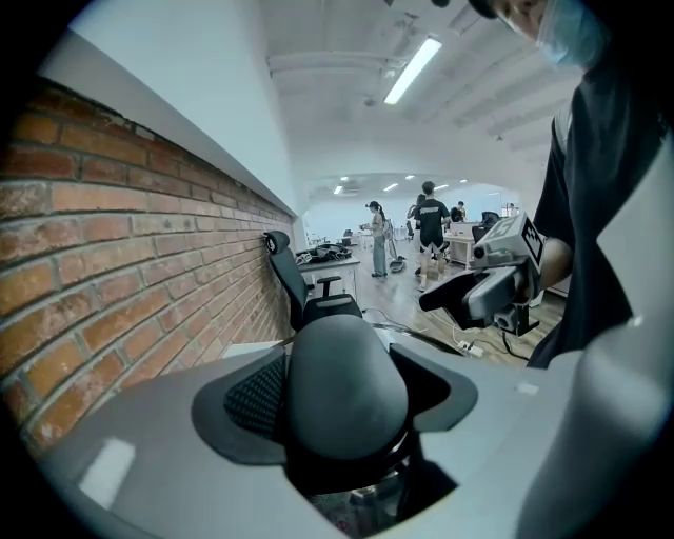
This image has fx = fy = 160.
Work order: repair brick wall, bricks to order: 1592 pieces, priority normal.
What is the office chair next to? The office chair is next to the brick wall.
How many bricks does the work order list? 1592 pieces
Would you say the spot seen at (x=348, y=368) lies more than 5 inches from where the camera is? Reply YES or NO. NO.
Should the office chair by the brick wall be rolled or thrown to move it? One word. Rolled
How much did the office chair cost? Can't tell from the photo.
